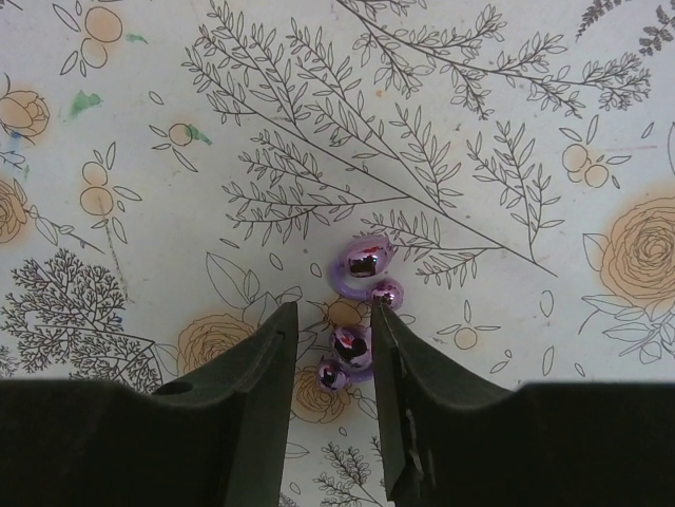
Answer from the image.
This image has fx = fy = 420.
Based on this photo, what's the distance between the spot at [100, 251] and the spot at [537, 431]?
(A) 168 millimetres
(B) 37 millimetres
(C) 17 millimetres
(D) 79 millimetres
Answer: A
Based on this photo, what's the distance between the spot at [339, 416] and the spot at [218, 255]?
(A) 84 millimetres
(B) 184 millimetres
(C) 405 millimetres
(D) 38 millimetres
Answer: A
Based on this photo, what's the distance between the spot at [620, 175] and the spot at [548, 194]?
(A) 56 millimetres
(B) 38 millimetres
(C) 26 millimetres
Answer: C
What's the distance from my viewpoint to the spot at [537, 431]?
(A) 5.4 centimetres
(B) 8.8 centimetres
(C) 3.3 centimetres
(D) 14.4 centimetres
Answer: C
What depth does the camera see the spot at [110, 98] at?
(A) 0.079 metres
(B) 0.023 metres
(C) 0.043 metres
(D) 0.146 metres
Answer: D
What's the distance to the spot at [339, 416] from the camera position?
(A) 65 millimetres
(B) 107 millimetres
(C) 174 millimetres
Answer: C
